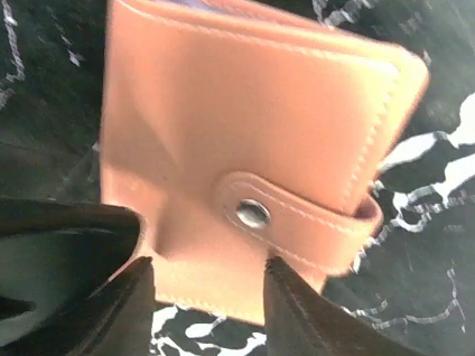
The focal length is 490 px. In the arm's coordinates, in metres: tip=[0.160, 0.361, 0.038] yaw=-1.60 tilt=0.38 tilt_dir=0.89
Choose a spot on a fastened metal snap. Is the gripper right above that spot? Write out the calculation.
Fastened metal snap: at (250, 209)
Spot straight below the gripper: (211, 257)
Offset right in the image ≈ 0.011 m
Offset up in the image ≈ 0.023 m
Image right, in the arm's axes = (cos(yaw), sin(yaw)) = (cos(-1.60), sin(-1.60)) = (-0.029, -1.000)
Image up, in the arm's axes = (-sin(yaw), cos(yaw)) = (1.000, -0.029)
Move = offset right · image right + offset up · image up = 0.011 · (-0.029, -1.000) + 0.023 · (1.000, -0.029) = (0.023, -0.012) m
Goal = tip + move = (0.160, 0.361) + (0.023, -0.012) = (0.183, 0.349) m
Length of the move = √(0.023² + (-0.012)²) = 0.026 m
Lined up (within 0.02 m)? 0.026 ≥ 0.02, so no
